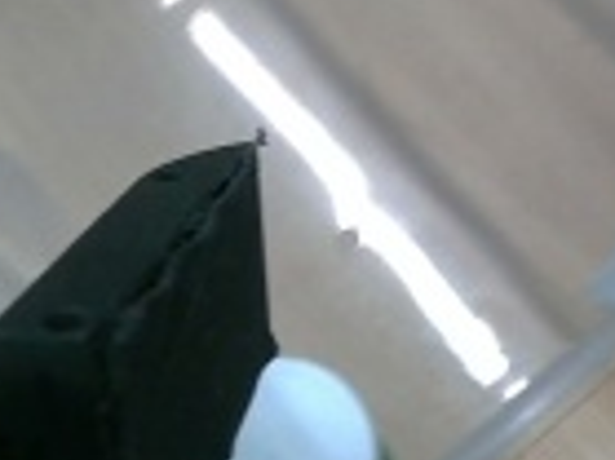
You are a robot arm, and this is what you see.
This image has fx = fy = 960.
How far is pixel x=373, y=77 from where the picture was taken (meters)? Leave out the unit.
0.290
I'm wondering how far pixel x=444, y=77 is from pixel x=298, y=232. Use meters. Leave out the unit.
0.064
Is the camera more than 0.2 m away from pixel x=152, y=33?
yes
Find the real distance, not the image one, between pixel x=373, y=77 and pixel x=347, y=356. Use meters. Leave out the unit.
0.085
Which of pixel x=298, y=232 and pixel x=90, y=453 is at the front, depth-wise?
pixel x=90, y=453
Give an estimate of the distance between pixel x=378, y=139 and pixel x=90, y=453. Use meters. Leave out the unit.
0.215
